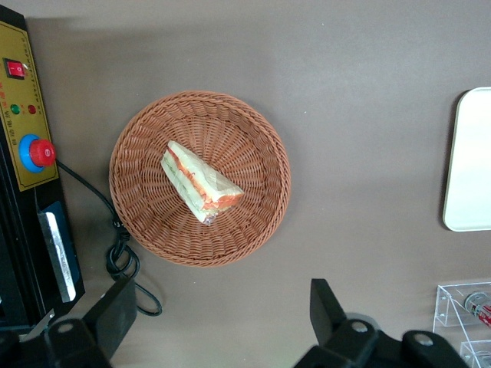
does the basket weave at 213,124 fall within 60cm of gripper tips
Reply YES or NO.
YES

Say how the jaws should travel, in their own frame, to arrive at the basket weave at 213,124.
4.3cm to the left, 10.1cm up, 35.8cm forward

